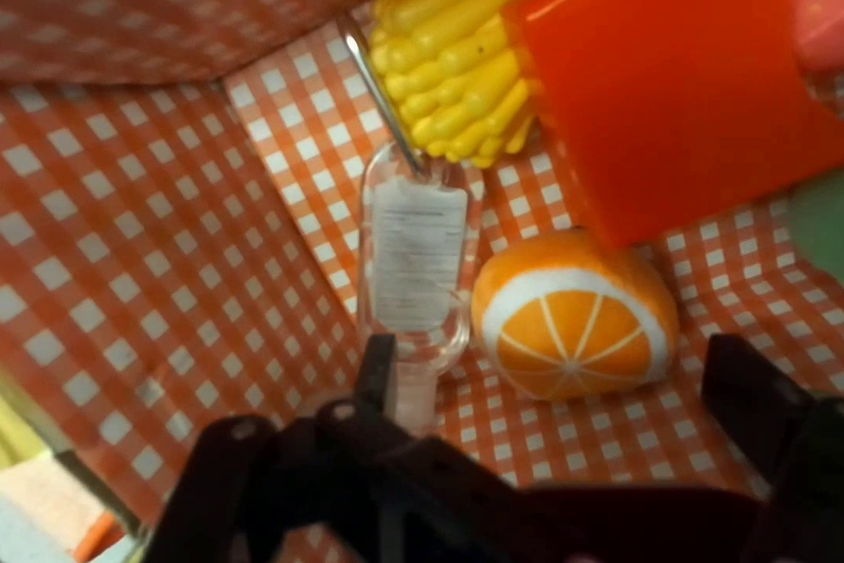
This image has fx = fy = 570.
How far does the camera sit from the red container (cm)? Format: JSON
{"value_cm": 13}

In the real world, how wide is the orange plush toy (cm)? Format: JSON
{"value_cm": 6}

How far is the red-and-white checked basket near (89, 234) from the orange plush toy near (573, 328) (cm)? Format: JSON
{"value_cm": 12}

Which is nearest the camera out of the red-and-white checked basket and the orange plush toy? Format: JSON
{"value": "red-and-white checked basket"}

